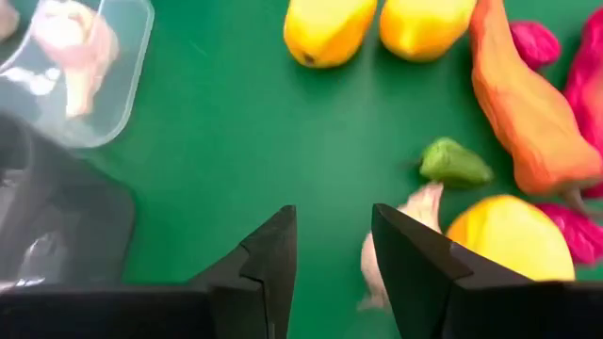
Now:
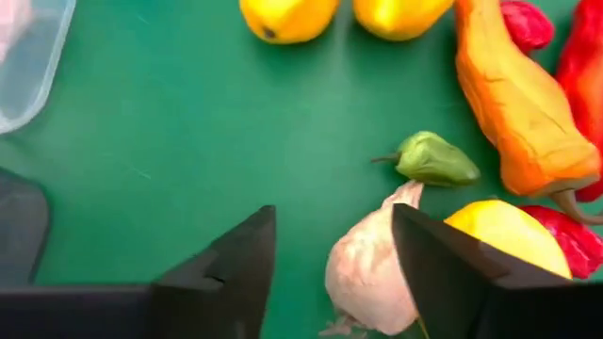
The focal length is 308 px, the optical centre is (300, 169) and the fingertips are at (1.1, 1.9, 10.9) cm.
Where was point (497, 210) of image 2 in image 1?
[506, 206]
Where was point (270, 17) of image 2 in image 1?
[310, 45]
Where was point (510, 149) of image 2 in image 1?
[520, 153]
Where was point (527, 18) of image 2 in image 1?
[535, 38]
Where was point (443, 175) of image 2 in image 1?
[461, 176]
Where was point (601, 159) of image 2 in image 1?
[601, 162]
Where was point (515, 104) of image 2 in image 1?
[524, 114]
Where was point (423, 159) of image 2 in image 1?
[443, 163]
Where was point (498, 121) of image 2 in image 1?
[509, 129]
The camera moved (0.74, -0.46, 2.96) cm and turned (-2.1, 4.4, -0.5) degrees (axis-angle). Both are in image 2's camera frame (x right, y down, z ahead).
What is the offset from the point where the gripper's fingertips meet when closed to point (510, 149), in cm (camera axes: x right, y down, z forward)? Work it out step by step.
Same point in image 1: (520, 153)
Lens distortion: small
Corrected for the turn = (520, 153) rotated by (2.1, -4.4, 0.5) degrees = (487, 144)
Shift in x = 487 - 510 = -23 px
Pixels from centre = 487 - 300 = 187 px
Depth = (focal length * move right - pixels from centre * move ahead) / shift = (308 * 0.74 - 187 * 2.96) / (-23) = (227.92 - 553.52) / (-23) = -325.6 / (-23) = 14.2 cm
Right of the camera = (x - centre x) * depth / focal length = (510 - 300) * 14.2 / 308 = 9.7 cm
Down from the camera = (y - centre y) * depth / focal length = (149 - 169) * 14.2 / 308 = -0.9 cm
From the fingertips = (right, down, depth) - fingertips = (9.7, -0.9, 14.2) - (1.1, 1.9, 10.9) = (8.6, -2.8, 3.3) cm
Between the fingers? no
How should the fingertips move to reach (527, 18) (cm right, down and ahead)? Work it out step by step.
Same point in image 1: (535, 38)
Lens distortion: small
Corrected for the turn = (535, 38) rotated by (2.1, -4.4, 0.5) degrees = (504, 34)
Shift in x = 504 - 527 = -23 px
Pixels from centre = 504 - 300 = 204 px
Depth = (focal length * move right - pixels from centre * move ahead) / shift = (308 * 0.74 - 204 * 2.96) / (-23) = (227.92 - 603.84) / (-23) = -375.92 / (-23) = 16.3 cm
Right of the camera: about 12.2 cm
Down from the camera: about -8.1 cm
From the fingertips = (right, down, depth) - fingertips = (12.2, -8.1, 16.3) - (1.1, 1.9, 10.9) = (11.1, -10.0, 5.4) cm
Between the fingers? no
